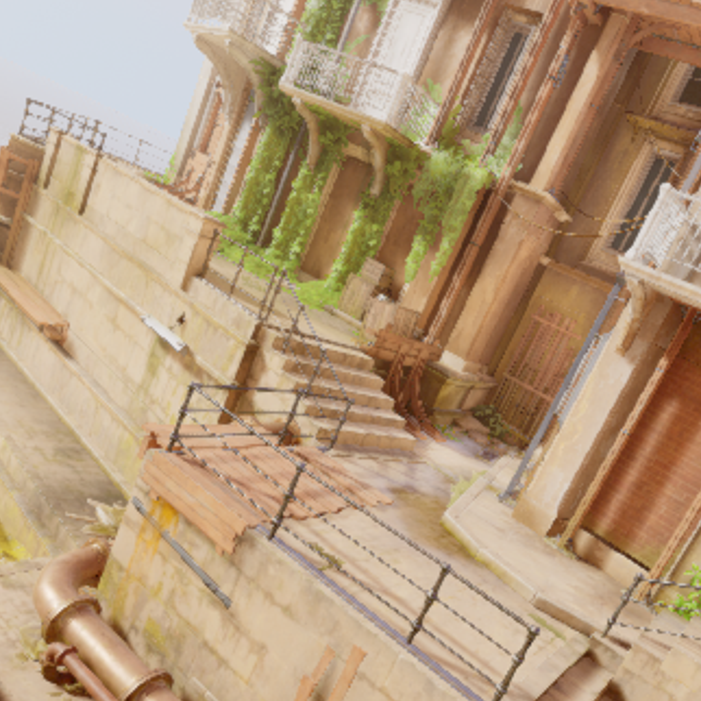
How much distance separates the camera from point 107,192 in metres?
17.7

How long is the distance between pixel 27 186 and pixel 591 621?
60.2 ft

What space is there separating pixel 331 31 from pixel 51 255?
9.53 metres

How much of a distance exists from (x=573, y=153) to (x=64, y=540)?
526 inches

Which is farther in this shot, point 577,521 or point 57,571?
point 577,521

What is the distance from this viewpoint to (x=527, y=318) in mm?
17928

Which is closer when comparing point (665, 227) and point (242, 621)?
point (242, 621)

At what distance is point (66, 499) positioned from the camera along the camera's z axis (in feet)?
44.1

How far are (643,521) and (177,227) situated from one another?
35.6 ft

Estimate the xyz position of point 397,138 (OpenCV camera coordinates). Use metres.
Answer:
(1.21, -4.86, 17.48)

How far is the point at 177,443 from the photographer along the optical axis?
9.26 m

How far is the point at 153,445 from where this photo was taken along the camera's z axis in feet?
30.8

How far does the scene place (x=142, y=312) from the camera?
1539 cm

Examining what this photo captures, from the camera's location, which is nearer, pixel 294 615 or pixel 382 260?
pixel 294 615

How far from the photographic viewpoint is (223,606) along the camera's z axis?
311 inches

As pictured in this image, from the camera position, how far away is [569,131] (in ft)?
52.8

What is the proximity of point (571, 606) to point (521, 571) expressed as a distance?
0.84 meters

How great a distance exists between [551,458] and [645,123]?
9.44 metres

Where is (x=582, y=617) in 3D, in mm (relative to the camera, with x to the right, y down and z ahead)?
(3108, 3567, 8637)

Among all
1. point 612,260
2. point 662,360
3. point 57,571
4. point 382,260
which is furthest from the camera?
point 382,260

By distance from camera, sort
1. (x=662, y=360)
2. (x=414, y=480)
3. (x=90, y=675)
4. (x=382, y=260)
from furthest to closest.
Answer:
(x=382, y=260) > (x=414, y=480) > (x=662, y=360) > (x=90, y=675)

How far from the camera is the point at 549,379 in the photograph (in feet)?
56.6

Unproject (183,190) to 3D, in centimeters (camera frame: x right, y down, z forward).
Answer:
(-523, -491, 2413)
